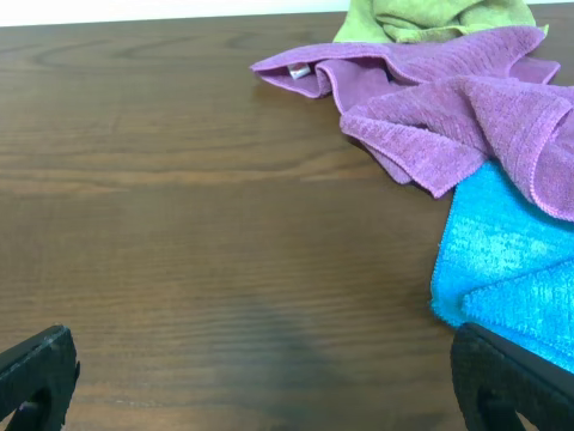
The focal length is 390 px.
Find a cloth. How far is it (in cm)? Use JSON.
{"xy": [403, 22], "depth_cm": 44.7}
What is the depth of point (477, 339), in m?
0.09
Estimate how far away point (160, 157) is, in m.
0.34
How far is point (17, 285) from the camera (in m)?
0.25
